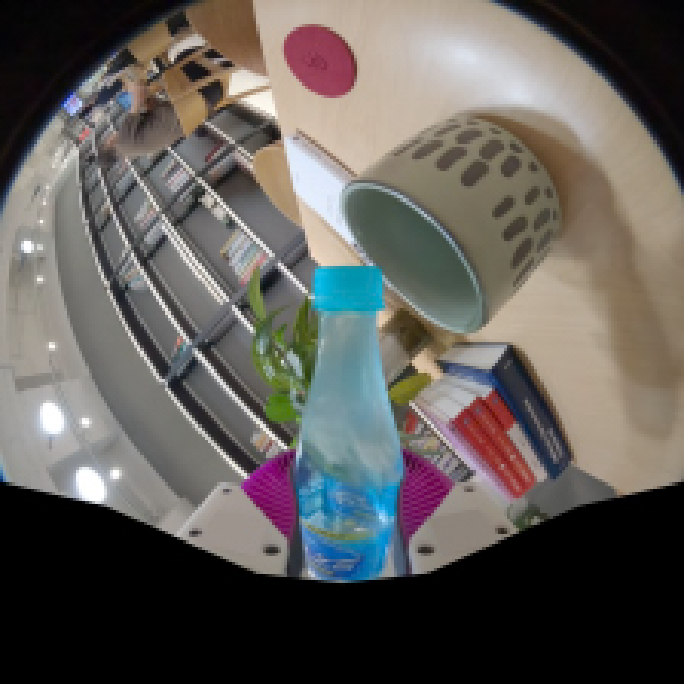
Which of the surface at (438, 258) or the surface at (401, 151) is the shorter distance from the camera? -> surface at (401, 151)
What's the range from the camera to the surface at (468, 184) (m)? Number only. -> 0.079
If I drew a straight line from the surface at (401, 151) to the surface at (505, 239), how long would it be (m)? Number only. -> 0.060
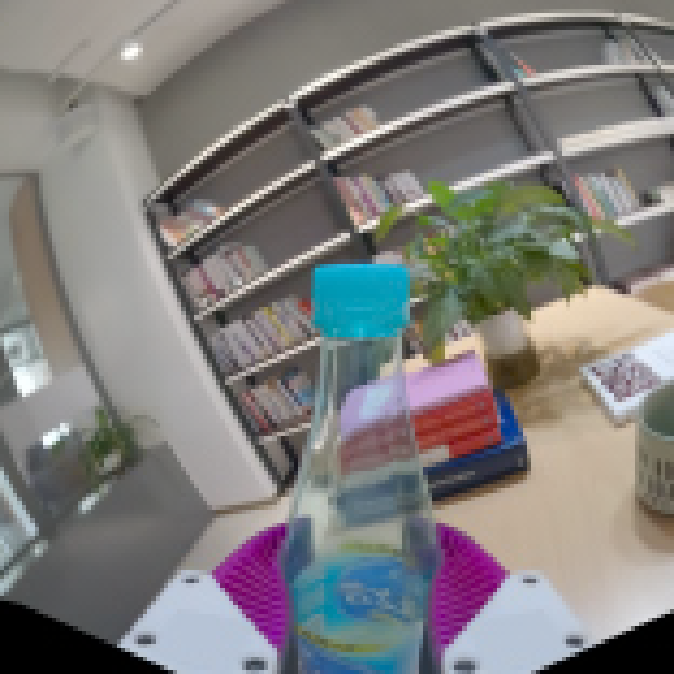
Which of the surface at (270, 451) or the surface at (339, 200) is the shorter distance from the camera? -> surface at (339, 200)
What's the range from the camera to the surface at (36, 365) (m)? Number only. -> 2.057
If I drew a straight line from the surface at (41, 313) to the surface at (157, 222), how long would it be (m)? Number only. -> 1.210
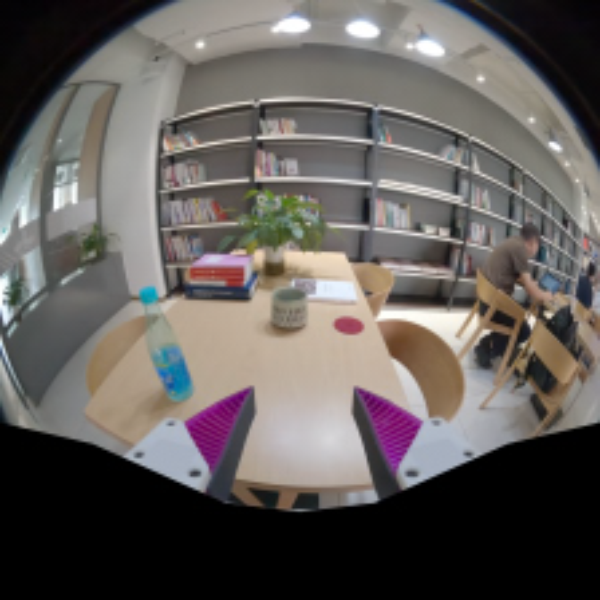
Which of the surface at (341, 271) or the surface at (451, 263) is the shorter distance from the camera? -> surface at (341, 271)
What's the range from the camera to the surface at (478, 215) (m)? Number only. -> 2.040
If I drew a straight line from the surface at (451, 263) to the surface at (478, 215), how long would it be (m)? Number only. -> 0.749
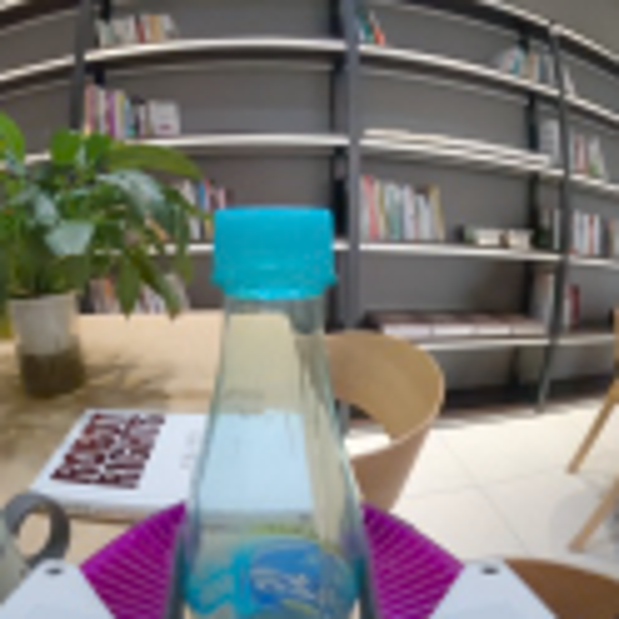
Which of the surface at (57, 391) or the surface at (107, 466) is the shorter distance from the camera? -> surface at (107, 466)
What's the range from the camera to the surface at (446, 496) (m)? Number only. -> 1.445
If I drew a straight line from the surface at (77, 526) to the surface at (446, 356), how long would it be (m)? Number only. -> 2.150
